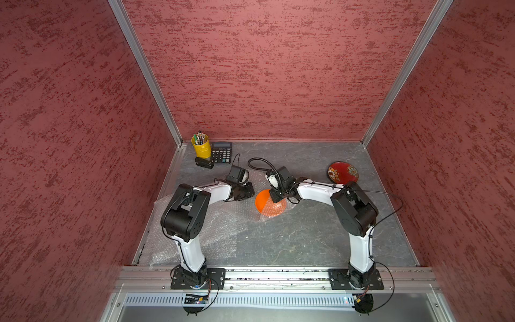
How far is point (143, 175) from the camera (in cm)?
91.2
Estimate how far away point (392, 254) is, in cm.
82.4
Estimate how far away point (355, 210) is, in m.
0.530
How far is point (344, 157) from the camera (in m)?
1.162
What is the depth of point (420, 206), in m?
0.838
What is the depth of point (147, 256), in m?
0.806
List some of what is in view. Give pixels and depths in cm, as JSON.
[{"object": "clear bubble wrap sheet", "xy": [219, 243], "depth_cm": 83.8}, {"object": "bubble wrapped pink plate", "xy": [229, 224], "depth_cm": 88.9}, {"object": "black calculator", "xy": [221, 152], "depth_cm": 114.7}, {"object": "black stapler", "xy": [207, 163], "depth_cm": 108.1}, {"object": "perforated cable duct", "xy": [142, 299], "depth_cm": 71.8}, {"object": "aluminium front rail", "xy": [425, 278], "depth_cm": 77.6}]
